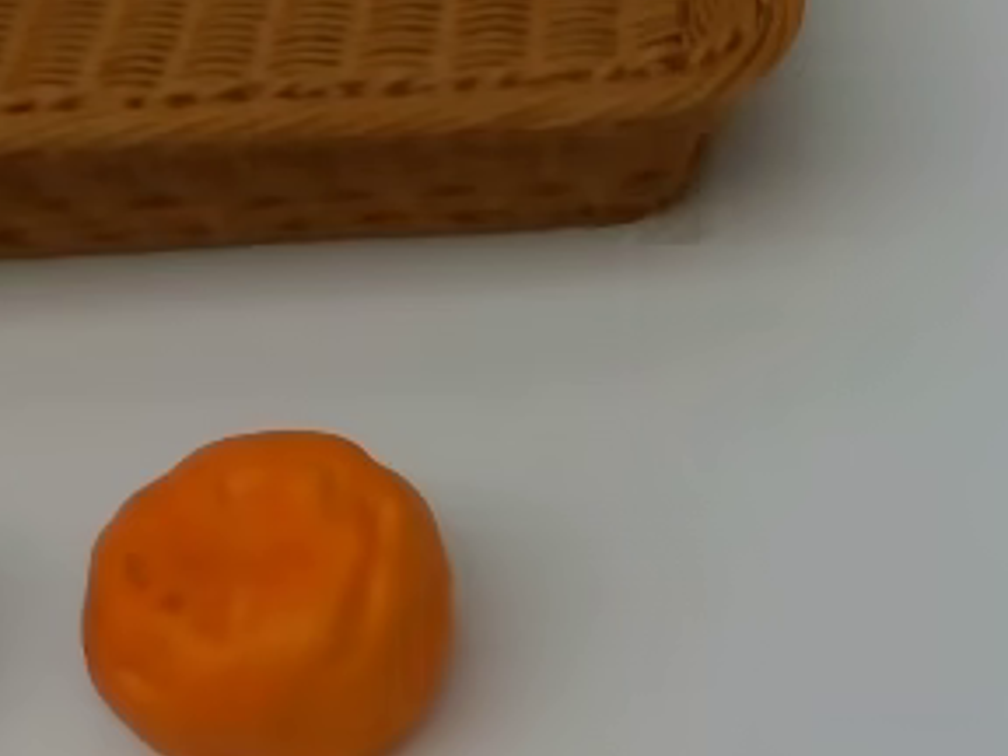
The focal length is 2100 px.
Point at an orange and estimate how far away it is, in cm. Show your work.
Location: (271, 589)
Edges: (85, 609), (449, 609)
Span in the image = 449 - 85 = 364 px
Physical span ~ 7.3 cm
Depth = focal length * physical span / span in the image = 2100 * 7.3 / 364 = 42.1 cm
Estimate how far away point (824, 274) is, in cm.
54.4
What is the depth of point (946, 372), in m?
0.520
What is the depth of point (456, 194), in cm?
53.6
